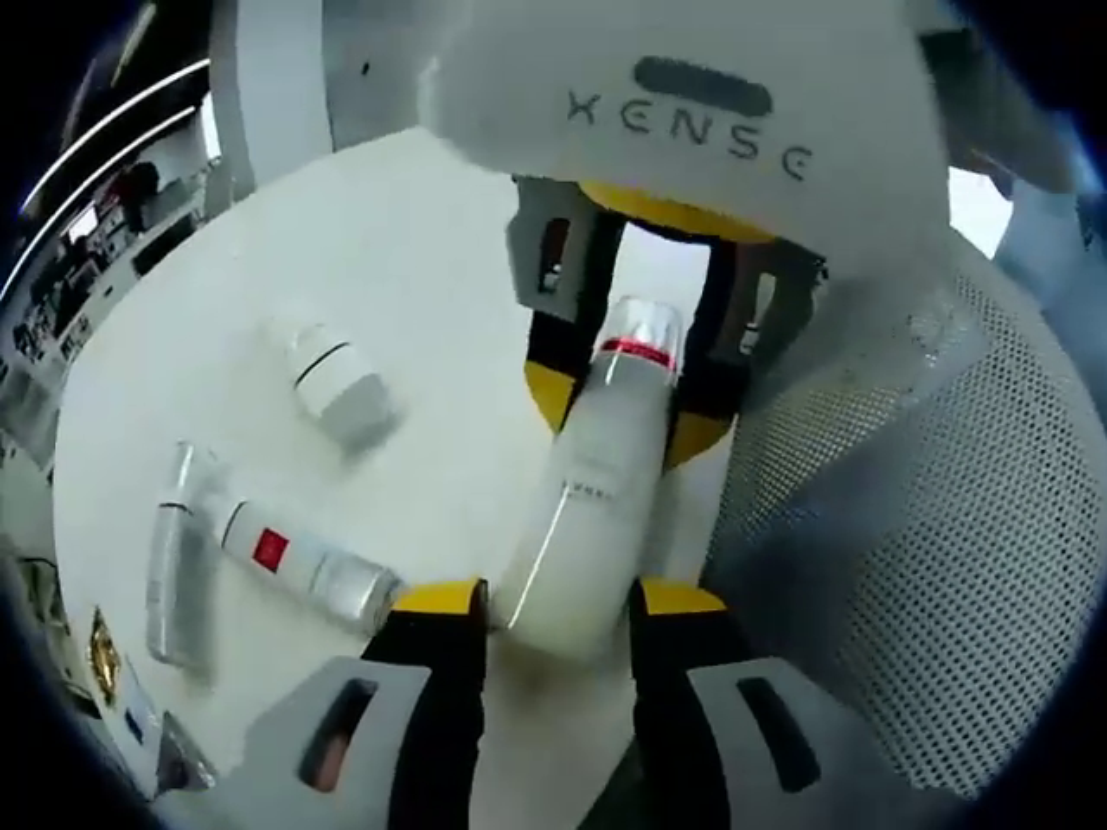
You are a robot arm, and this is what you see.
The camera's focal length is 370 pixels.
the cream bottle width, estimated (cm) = 3.8
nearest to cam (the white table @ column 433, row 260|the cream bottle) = cream bottle
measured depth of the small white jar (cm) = 14.7
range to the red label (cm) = 9.8
